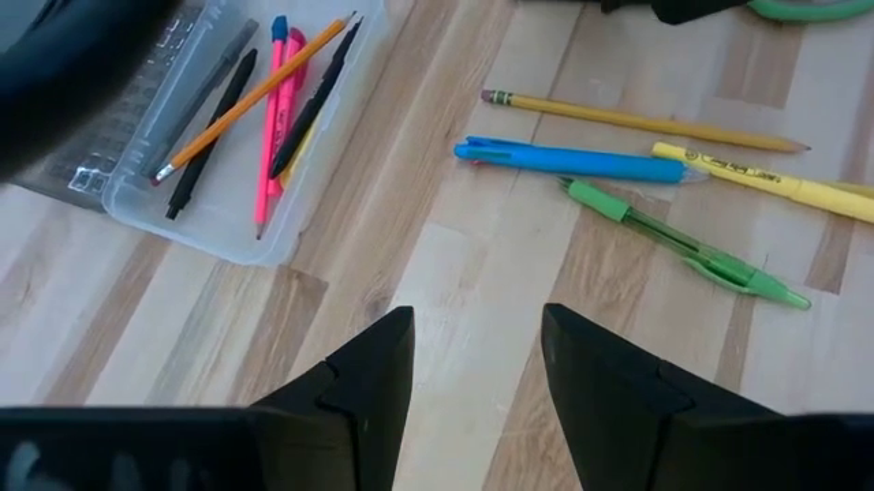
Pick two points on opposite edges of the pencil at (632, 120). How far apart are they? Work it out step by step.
Actual span ≈ 19.2 cm
Edge pixels: (482, 95), (808, 150)
Span in the image = √((808 − 482)² + (150 − 95)²) = 331 px
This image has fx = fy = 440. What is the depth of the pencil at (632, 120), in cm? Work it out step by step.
Depth = focal length × actual span / span in the image = 440 × 19.2 / 331 = 25.5 cm
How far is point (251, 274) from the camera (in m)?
0.30
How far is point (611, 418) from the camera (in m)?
0.07
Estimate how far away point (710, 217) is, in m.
0.25
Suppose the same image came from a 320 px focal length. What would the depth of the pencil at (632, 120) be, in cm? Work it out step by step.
Depth = focal length × actual span / span in the image = 320 × 19.2 / 331 = 18.6 cm
